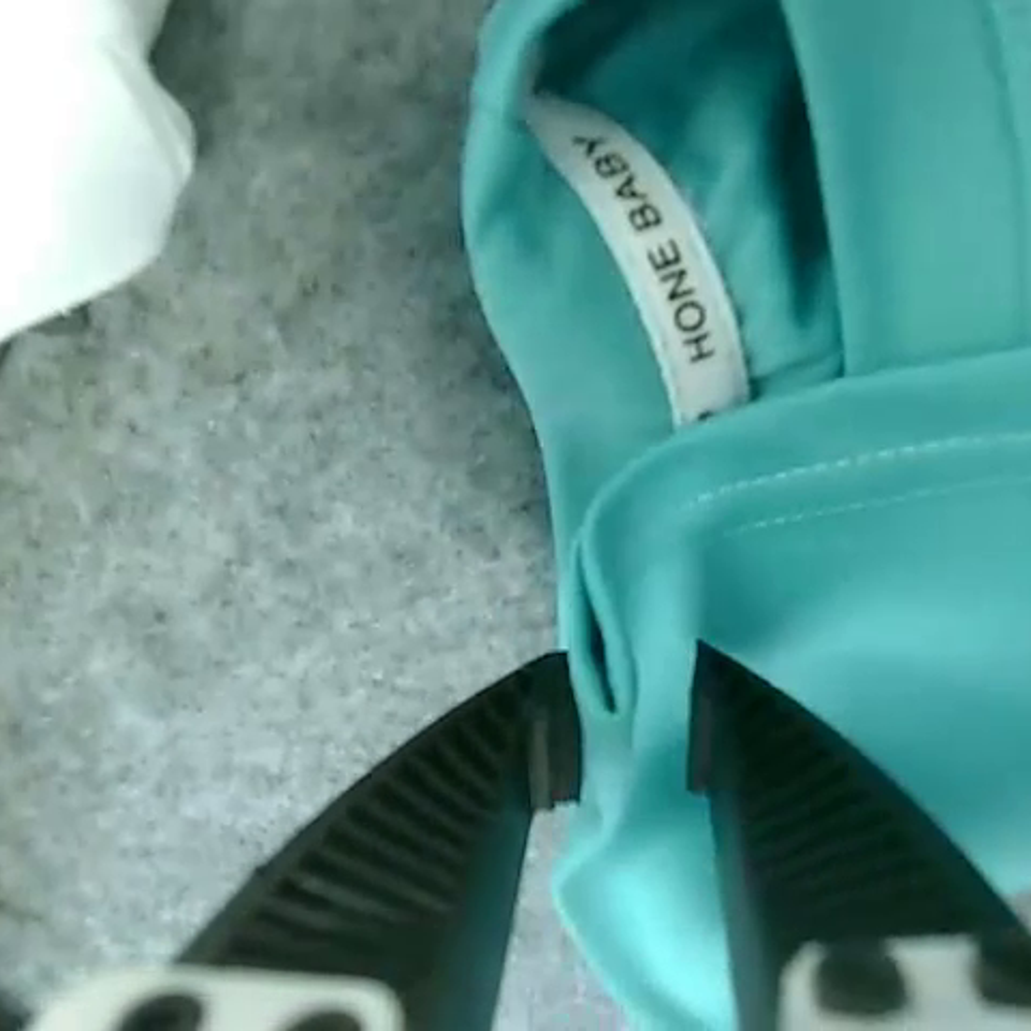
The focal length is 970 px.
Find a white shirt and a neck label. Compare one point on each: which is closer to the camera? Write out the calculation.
White shirt: pixel (39, 153), depth ~ 9.3 cm
Neck label: pixel (673, 269), depth ~ 11.8 cm
Comparison: 9.3 < 11.8
Closer to the camera: white shirt
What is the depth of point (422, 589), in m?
0.146
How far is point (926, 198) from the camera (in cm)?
11.6
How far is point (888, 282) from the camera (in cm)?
11.9
